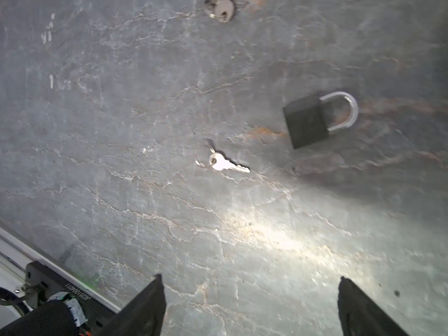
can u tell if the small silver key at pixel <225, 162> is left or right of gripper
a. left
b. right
a
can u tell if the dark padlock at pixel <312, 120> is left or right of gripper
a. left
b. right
b
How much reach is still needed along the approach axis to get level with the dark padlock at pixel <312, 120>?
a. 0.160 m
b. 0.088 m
b
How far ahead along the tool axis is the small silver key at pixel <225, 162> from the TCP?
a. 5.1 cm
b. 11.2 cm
b
